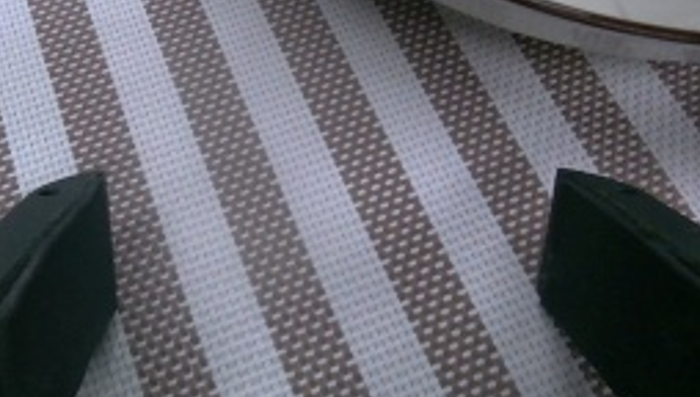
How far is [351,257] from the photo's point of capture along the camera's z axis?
107mm

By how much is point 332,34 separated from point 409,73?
0.02 m

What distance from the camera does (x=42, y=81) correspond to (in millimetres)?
111

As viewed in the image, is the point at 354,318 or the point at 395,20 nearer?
the point at 354,318

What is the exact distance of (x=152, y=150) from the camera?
0.11 m

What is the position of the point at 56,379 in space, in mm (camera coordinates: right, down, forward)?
(-35, 22, 69)

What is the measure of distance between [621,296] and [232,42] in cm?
8.2

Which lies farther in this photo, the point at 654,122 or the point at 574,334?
the point at 654,122

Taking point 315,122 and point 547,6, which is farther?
point 315,122

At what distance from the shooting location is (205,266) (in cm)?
10.3

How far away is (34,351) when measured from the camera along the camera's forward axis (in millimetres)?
64

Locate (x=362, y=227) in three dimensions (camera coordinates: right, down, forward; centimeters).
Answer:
(0.2, 0.5, 11.0)

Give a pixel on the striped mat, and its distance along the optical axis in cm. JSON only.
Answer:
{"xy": [238, 252], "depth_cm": 10.5}

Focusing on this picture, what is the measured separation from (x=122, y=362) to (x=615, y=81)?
10.8 centimetres

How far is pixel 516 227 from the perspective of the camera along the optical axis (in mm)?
113

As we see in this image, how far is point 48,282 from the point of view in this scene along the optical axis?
0.219 feet

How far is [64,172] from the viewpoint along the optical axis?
10.6 cm
